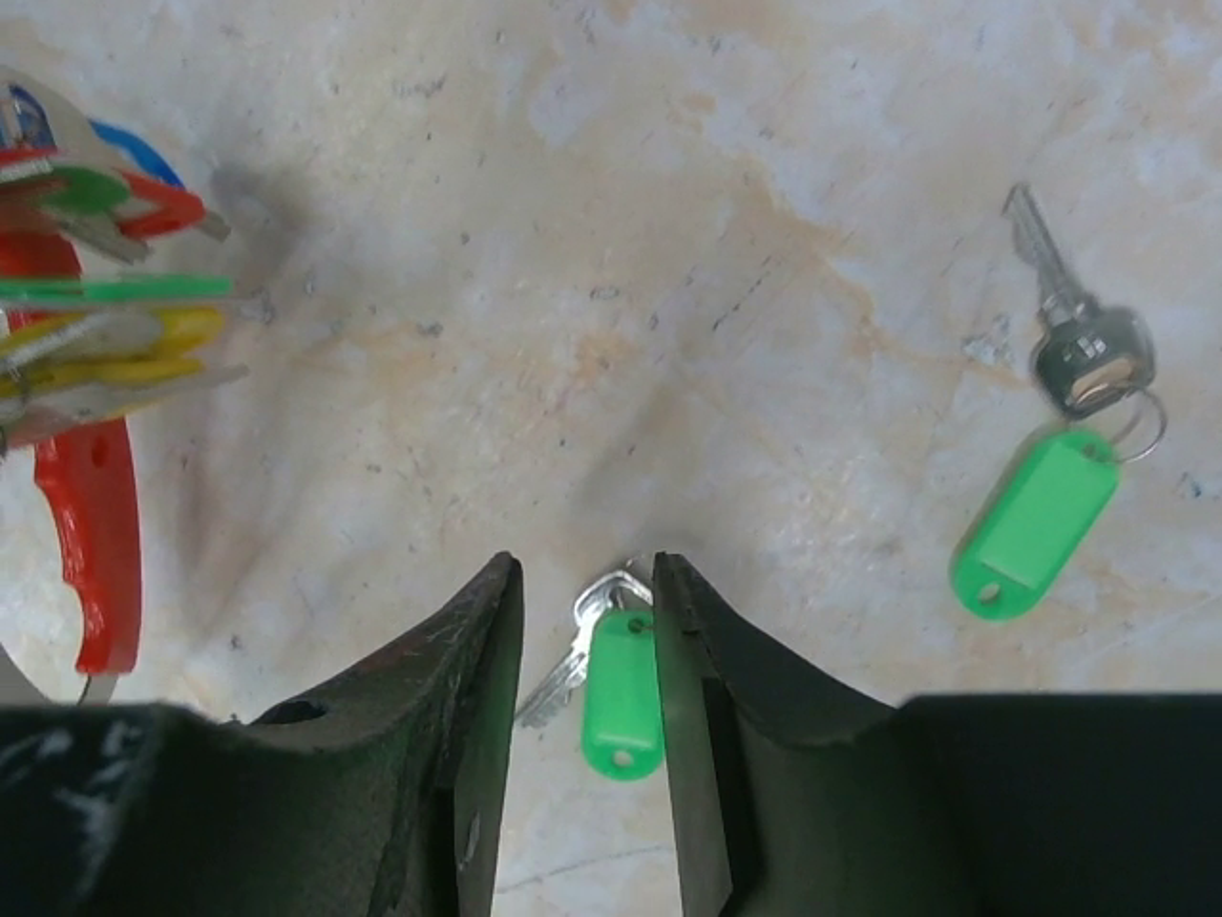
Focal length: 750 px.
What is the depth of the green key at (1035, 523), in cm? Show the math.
Actual span ~ 4.9 cm
Edge pixels: (974, 612), (1096, 435)
Span in pixels = sqrt((1096 - 974)**2 + (612 - 435)**2) = 215 px
Distance from the camera = focal length * actual span / span in pixels = 750 * 4.9 / 215 = 17.1 cm
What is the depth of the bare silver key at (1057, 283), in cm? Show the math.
Actual span ~ 5.3 cm
Edge pixels: (1012, 189), (1115, 402)
Span in pixels = sqrt((1115 - 1012)**2 + (402 - 189)**2) = 237 px
Distance from the camera = focal length * actual span / span in pixels = 750 * 5.3 / 237 = 16.8 cm
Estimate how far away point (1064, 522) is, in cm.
16.8
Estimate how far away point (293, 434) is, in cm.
18.8
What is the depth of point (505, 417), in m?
0.181
